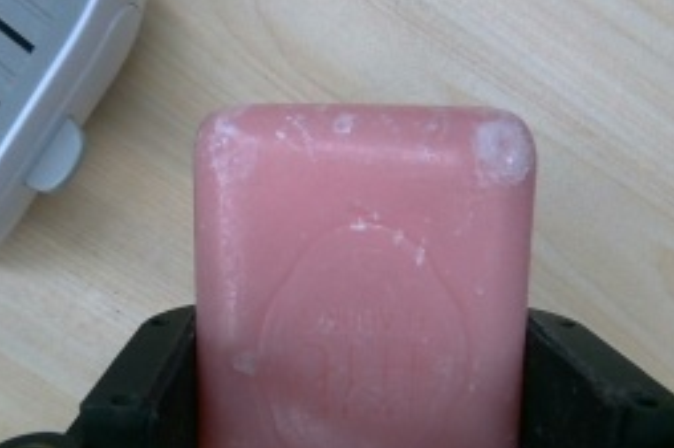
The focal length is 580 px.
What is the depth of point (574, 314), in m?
0.188
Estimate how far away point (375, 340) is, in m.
0.084
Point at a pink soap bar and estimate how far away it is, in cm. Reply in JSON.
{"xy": [359, 343], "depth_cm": 8.4}
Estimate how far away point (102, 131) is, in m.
0.183
